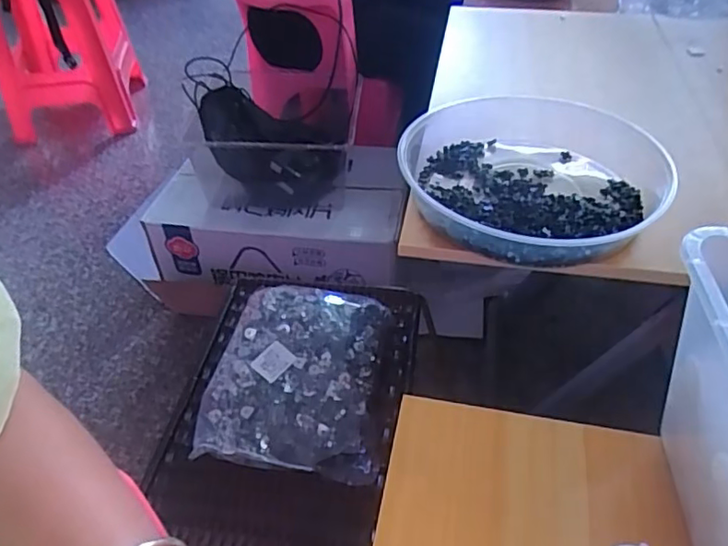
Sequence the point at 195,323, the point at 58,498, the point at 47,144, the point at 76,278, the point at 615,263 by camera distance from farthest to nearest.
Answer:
the point at 47,144
the point at 76,278
the point at 195,323
the point at 615,263
the point at 58,498

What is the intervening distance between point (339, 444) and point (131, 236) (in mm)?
825

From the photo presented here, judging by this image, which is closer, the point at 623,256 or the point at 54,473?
the point at 54,473

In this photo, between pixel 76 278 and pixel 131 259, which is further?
pixel 76 278

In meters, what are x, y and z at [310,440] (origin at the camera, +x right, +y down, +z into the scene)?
(-0.054, 0.166, 0.582)

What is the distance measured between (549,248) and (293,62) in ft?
3.805

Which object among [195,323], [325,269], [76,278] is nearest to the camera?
[325,269]

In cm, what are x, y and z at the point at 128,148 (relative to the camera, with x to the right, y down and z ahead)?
(-82.2, -43.3, 204.4)

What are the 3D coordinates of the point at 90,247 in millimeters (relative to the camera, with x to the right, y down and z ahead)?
(-702, -65, 1504)

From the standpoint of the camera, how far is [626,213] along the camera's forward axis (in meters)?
0.518

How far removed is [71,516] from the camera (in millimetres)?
247

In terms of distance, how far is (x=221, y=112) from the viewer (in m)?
1.233

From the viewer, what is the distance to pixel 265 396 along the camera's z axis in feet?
1.953

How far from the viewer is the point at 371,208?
1096 millimetres

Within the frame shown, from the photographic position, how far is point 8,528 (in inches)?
9.55

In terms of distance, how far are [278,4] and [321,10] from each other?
0.562 ft

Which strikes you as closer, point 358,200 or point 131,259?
point 358,200

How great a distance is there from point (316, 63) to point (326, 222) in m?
0.478

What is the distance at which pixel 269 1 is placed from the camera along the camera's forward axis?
143.0cm

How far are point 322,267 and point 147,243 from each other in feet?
1.285

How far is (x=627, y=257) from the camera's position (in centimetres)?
49.8

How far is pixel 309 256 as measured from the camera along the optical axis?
1058 millimetres

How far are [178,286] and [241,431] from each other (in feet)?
2.078
